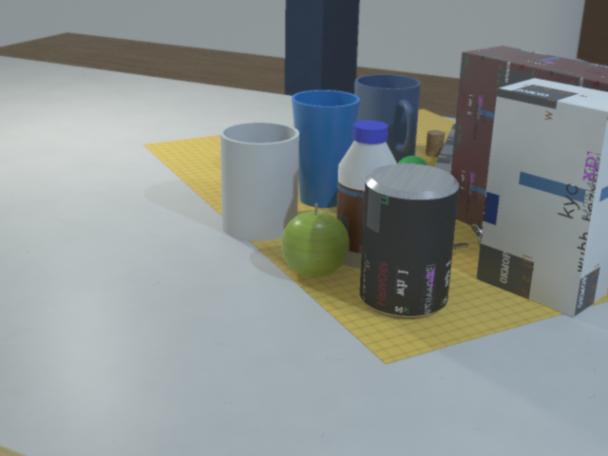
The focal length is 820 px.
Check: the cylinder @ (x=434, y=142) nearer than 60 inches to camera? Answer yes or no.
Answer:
Yes
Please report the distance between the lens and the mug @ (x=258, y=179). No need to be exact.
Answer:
30 inches
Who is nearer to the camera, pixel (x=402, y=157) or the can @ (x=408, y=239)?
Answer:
The can @ (x=408, y=239)
